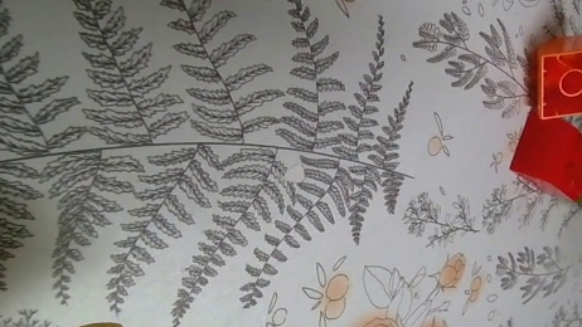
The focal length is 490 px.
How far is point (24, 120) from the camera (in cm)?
9.7
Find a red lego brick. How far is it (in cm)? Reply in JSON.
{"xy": [573, 64], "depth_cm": 22.7}
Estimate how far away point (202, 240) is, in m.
0.132
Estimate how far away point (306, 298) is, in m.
0.164
